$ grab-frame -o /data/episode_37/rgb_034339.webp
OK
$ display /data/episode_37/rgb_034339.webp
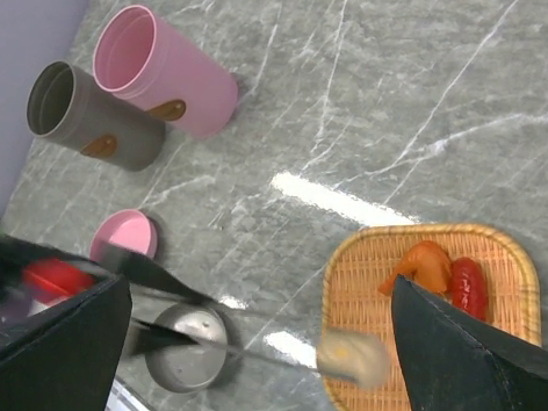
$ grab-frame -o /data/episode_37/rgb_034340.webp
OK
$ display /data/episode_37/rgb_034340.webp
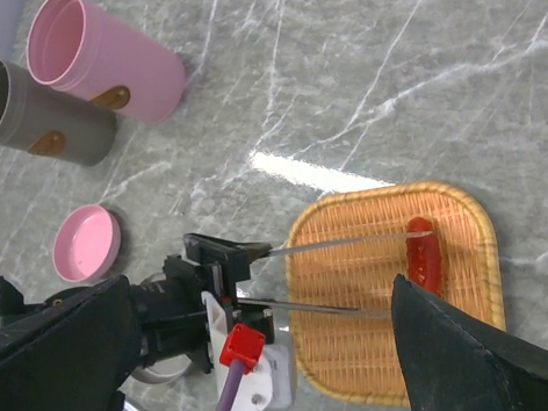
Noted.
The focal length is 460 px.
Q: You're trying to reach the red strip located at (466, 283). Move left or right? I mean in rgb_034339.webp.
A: Right, that's it.
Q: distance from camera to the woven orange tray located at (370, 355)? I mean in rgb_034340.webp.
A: Depth: 43.5cm.
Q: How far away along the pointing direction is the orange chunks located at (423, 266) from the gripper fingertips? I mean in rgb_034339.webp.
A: Roughly 16.8cm ahead of the tips.
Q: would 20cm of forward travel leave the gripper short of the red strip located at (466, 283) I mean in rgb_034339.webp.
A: no
